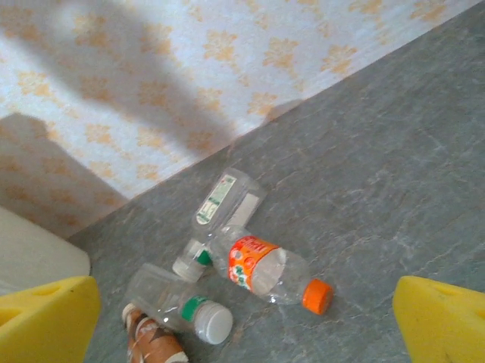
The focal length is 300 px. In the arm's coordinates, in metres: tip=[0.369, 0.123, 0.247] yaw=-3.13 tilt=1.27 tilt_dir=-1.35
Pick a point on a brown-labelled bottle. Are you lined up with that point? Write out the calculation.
Brown-labelled bottle: pixel (154, 344)
Going straight down, the gripper lands: below the image
Gap right in the image ~ -0.241 m
Gap up in the image ~ 0.053 m
Image right, in the arm's axes = (cos(yaw), sin(yaw)) = (cos(-3.13), sin(-3.13)) = (-1.000, -0.012)
Image up, in the arm's axes = (-sin(yaw), cos(yaw)) = (0.012, -1.000)
Move = gap right * image right + gap up * image up = -0.241 * (-1.000, -0.012) + 0.053 * (0.012, -1.000) = (0.242, -0.050) m
Goal = tip + move = (0.369, 0.123) + (0.242, -0.050) = (0.611, 0.073) m
Distance to move = sqrt(0.242**2 + (-0.050)**2) = 0.247 m
Lined up (within 0.02 m)? 0.247 >= 0.02, so no
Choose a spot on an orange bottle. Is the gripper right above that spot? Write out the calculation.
Orange bottle: pixel (270, 272)
Going straight down, the gripper lands: below the image
Gap right in the image ~ -0.093 m
Gap up in the image ~ 0.101 m
Image right, in the arm's axes = (cos(yaw), sin(yaw)) = (cos(-3.13), sin(-3.13)) = (-1.000, -0.012)
Image up, in the arm's axes = (-sin(yaw), cos(yaw)) = (0.012, -1.000)
Move = gap right * image right + gap up * image up = -0.093 * (-1.000, -0.012) + 0.101 * (0.012, -1.000) = (0.094, -0.100) m
Goal = tip + move = (0.369, 0.123) + (0.094, -0.100) = (0.463, 0.023) m
Distance to move = sqrt(0.094**2 + (-0.100)**2) = 0.137 m
Lined up (within 0.02 m)? 0.137 >= 0.02, so no
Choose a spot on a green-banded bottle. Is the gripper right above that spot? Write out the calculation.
Green-banded bottle: pixel (182, 306)
Going straight down, the gripper lands: below the image
Gap right in the image ~ -0.212 m
Gap up in the image ~ 0.090 m
Image right, in the arm's axes = (cos(yaw), sin(yaw)) = (cos(-3.13), sin(-3.13)) = (-1.000, -0.012)
Image up, in the arm's axes = (-sin(yaw), cos(yaw)) = (0.012, -1.000)
Move = gap right * image right + gap up * image up = -0.212 * (-1.000, -0.012) + 0.090 * (0.012, -1.000) = (0.213, -0.087) m
Goal = tip + move = (0.369, 0.123) + (0.213, -0.087) = (0.582, 0.036) m
Distance to move = sqrt(0.213**2 + (-0.087)**2) = 0.230 m
Lined up (within 0.02 m)? 0.230 >= 0.02, so no
